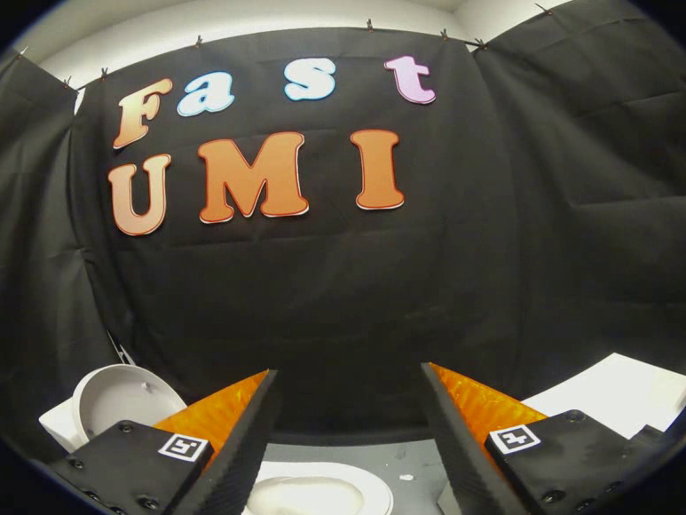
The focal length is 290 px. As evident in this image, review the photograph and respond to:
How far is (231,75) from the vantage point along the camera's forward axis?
0.978 m

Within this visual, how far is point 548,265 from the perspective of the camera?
2.859 feet

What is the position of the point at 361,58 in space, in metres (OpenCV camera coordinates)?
(0.079, -1.033, 1.016)

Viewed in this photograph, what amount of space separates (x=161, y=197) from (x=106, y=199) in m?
0.359

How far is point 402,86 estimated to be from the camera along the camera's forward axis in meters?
1.014

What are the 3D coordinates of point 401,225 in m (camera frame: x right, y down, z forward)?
(0.205, -0.130, 0.999)

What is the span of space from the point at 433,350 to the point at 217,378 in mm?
879

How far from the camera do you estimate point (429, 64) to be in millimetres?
1027

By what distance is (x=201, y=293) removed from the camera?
0.985 metres

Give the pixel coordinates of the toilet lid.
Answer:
[122, 400]

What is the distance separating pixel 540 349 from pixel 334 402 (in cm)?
86.3

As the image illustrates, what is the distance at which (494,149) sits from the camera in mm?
968

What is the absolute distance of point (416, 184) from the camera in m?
1.000

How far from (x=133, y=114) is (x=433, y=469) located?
2.173 m

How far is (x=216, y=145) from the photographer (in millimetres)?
960
